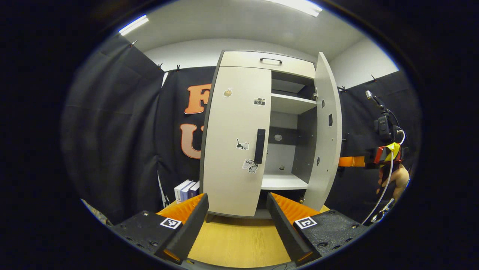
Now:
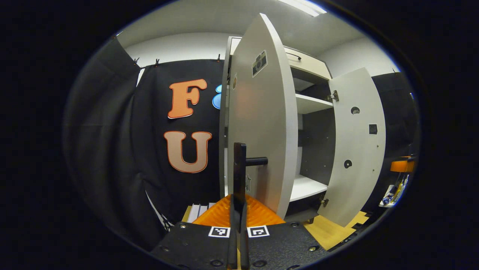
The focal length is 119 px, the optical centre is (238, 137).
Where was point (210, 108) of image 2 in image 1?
hidden
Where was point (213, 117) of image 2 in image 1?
hidden
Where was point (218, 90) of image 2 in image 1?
hidden
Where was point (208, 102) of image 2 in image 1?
hidden
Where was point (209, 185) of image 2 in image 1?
hidden
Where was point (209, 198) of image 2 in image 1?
hidden
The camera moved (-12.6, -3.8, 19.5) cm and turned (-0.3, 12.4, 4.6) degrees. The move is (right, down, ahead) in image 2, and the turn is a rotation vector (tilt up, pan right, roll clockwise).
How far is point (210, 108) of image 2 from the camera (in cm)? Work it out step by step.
In image 1: hidden, so can't triangulate
Depth: about 39.1 cm
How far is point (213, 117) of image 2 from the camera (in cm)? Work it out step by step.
In image 1: hidden, so can't triangulate
Depth: about 39.2 cm
